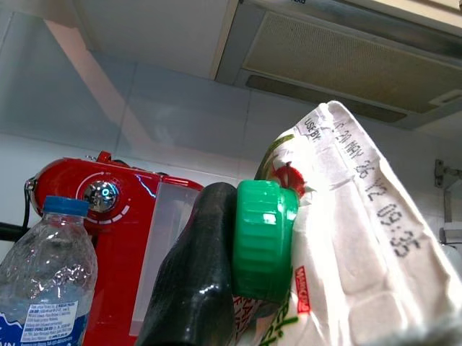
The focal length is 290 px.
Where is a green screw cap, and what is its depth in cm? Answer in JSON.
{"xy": [267, 205], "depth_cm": 6.6}
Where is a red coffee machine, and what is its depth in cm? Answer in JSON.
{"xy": [140, 208], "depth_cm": 40.3}
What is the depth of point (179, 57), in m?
0.619
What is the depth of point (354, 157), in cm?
6.9
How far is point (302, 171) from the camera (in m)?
0.073
